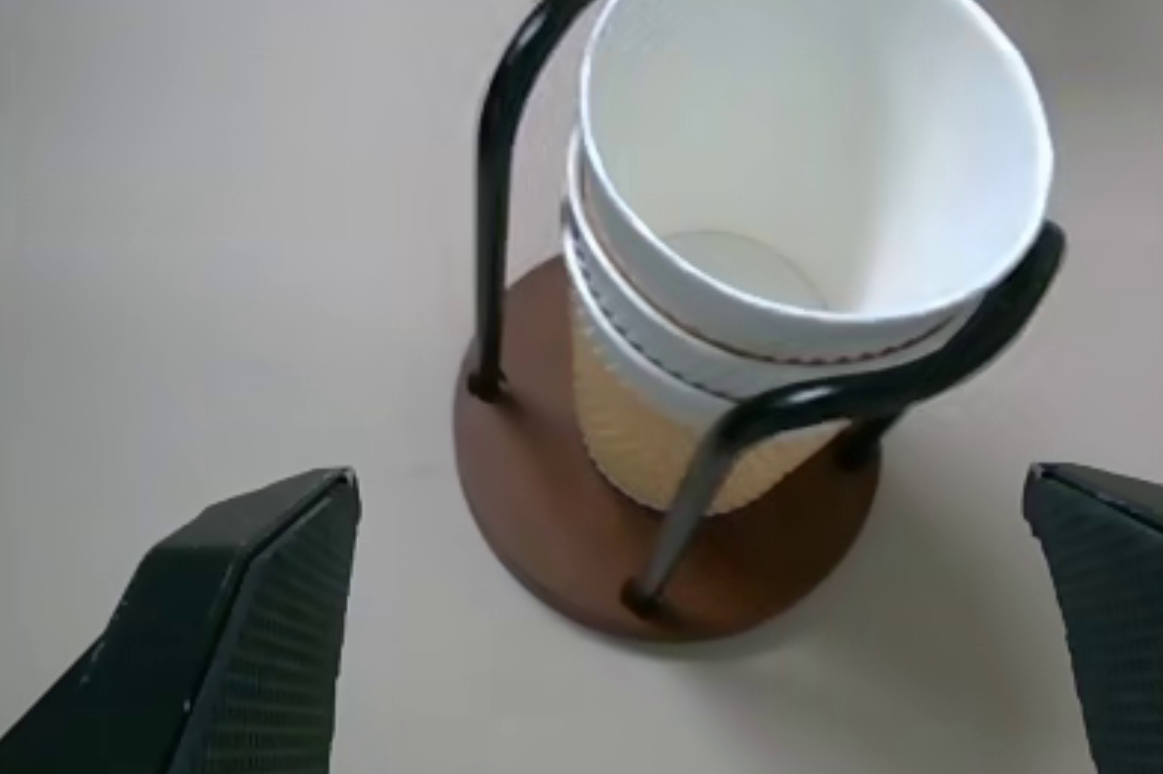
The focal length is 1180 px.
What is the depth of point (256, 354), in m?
0.299
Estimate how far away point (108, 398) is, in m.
0.292
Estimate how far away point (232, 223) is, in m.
0.314
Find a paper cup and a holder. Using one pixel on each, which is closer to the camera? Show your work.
Paper cup: pixel (817, 152), depth ~ 21.8 cm
Holder: pixel (772, 559), depth ~ 27.9 cm
Depths: 21.8 < 27.9
Closer to the camera: paper cup
